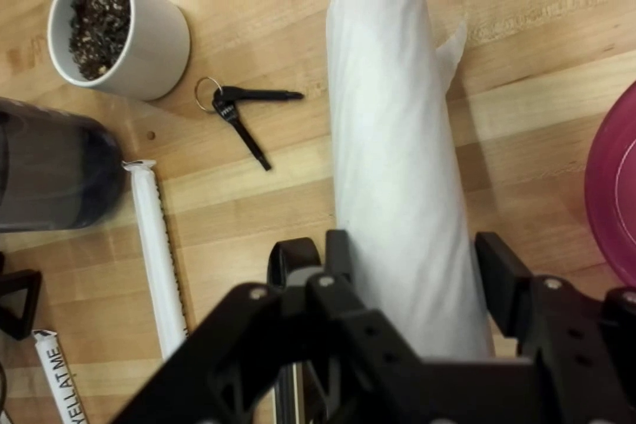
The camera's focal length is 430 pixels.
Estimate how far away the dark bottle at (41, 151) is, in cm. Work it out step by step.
True span ≈ 8.4 cm
Opposite edges: (41, 108), (41, 229)
Apparent span = 229 - 108 = 121 px
Distance = focal length · true span / apparent span = 430 · 8.4 / 121 = 29.9 cm
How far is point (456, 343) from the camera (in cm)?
13.4
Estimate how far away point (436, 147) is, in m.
0.16
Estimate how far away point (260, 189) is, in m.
0.30
